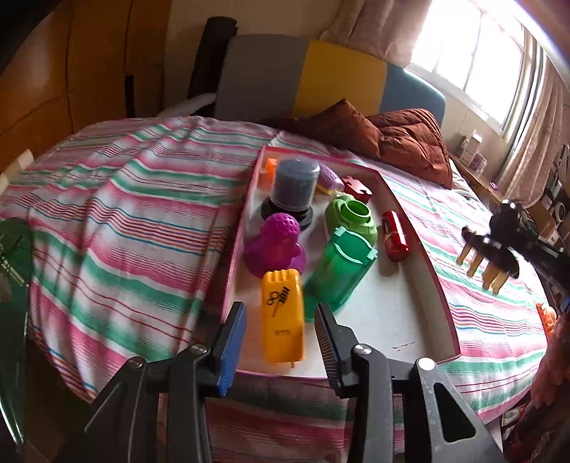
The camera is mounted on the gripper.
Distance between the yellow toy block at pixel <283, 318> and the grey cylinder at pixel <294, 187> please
12.0 cm
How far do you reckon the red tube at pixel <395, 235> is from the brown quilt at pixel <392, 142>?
33.9 cm
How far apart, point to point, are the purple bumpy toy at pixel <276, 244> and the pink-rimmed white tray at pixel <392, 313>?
12.1 cm
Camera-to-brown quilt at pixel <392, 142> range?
42.0 cm
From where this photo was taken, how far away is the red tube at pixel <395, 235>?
21.5 cm
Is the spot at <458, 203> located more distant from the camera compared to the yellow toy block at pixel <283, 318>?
yes
